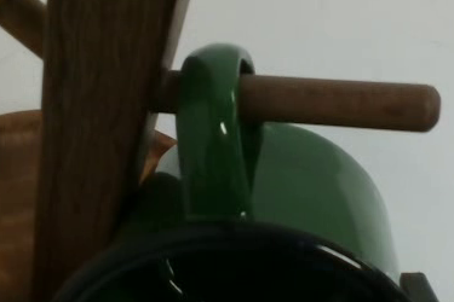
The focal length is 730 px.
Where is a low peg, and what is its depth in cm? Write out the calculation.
Location: (335, 103)
Opposite edges: (240, 98), (440, 109)
Apparent size = sqrt((440 - 240)^2 + (109 - 98)^2) = 200 px
Real size ≈ 4.0 cm
Depth = focal length * real size / apparent size = 730 * 4.0 / 200 = 14.6 cm
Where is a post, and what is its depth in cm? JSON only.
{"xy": [107, 100], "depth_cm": 13.4}
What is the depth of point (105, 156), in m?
0.148
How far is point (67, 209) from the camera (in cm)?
16.6
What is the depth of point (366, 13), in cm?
39.4
